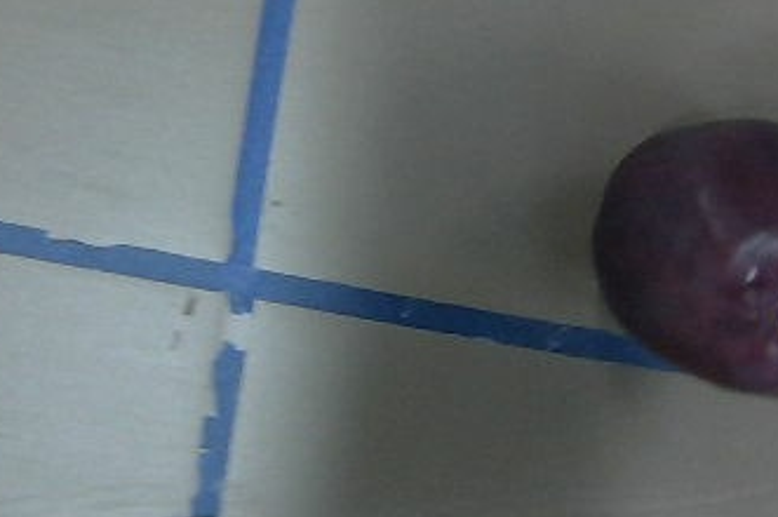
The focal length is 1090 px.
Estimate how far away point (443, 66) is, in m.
0.347
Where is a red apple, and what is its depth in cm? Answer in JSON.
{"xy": [739, 233], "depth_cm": 28.4}
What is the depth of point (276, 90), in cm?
34.7
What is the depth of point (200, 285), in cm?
35.3
